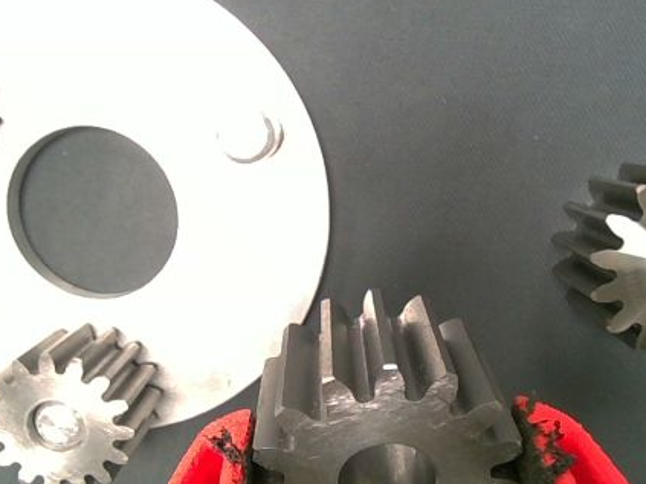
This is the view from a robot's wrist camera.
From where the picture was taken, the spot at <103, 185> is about 0.177 m away.
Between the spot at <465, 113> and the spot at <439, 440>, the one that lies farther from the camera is the spot at <465, 113>.
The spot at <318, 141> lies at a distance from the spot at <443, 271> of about 0.056 m.
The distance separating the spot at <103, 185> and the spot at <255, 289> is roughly 0.055 m.
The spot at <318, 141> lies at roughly 0.176 m from the camera.
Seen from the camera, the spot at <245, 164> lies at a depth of 0.171 m.
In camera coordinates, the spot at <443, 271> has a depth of 0.183 m.
